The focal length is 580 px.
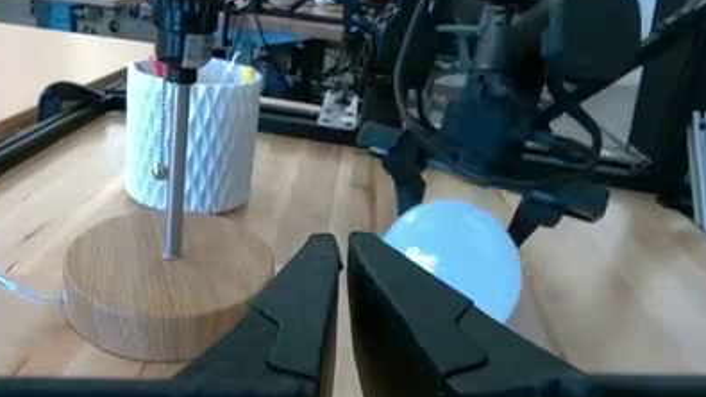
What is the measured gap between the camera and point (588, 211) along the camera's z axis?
41.1cm

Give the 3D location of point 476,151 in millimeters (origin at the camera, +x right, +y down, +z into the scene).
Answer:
(85, -34, 412)

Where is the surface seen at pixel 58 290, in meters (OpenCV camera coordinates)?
(-0.202, 0.063, 0.382)

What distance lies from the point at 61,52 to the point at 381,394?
1.206m

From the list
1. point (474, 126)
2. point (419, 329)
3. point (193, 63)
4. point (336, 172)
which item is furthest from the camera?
point (336, 172)

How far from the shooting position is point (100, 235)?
391 millimetres

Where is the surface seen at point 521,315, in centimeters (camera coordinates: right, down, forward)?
(12.3, 8.6, 45.2)

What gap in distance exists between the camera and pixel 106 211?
1.613 ft

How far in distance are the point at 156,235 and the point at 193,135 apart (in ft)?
0.339

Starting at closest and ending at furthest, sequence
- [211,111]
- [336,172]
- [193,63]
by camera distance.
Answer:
[193,63], [211,111], [336,172]

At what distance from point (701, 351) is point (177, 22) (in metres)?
0.428

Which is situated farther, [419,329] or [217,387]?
[419,329]

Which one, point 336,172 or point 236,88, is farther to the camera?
point 336,172

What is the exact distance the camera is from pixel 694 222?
26.94 inches

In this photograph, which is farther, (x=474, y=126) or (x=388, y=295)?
(x=474, y=126)

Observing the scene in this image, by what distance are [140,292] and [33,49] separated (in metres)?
0.958

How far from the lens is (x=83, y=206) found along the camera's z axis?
491 millimetres

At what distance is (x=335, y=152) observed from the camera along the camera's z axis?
2.341ft

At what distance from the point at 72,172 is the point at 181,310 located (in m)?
0.297

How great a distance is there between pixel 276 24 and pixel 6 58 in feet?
4.067

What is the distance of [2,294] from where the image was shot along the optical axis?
368mm

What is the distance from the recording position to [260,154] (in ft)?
2.207

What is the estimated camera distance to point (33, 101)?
2.594 ft
